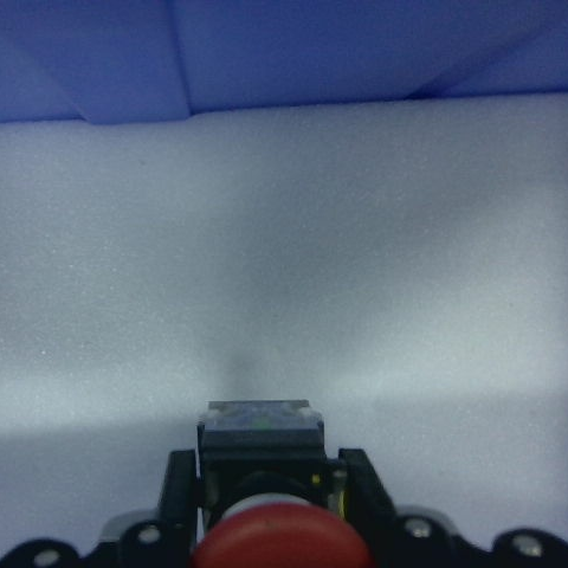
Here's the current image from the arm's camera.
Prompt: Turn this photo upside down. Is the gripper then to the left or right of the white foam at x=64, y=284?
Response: left

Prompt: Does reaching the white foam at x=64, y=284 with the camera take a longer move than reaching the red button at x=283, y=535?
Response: yes

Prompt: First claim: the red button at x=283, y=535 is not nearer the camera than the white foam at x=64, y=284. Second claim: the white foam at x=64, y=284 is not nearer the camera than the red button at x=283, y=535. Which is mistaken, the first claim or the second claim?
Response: the first claim

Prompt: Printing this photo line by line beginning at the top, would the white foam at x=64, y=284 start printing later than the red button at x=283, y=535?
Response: no

